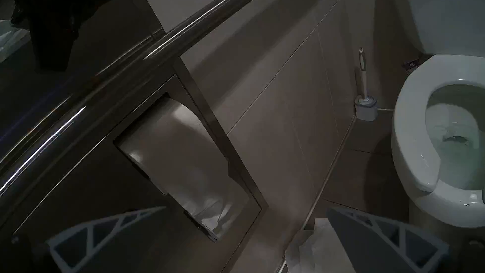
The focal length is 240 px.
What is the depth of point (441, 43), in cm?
64.7
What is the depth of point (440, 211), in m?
0.443
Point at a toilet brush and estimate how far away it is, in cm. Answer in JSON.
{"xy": [366, 107], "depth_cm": 120.7}
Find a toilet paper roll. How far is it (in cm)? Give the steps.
Pixel: (172, 146)
Edge pixels: (164, 193), (215, 144)
Apparent size = √((215 - 164)² + (193 - 144)²) = 71 px
Actual size ≈ 12.2 cm
Depth = focal length · actual size / apparent size = 240 · 12.2 / 71 = 41.2 cm
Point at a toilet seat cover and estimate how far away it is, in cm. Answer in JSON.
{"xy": [441, 71], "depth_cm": 62.8}
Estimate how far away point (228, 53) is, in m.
0.515
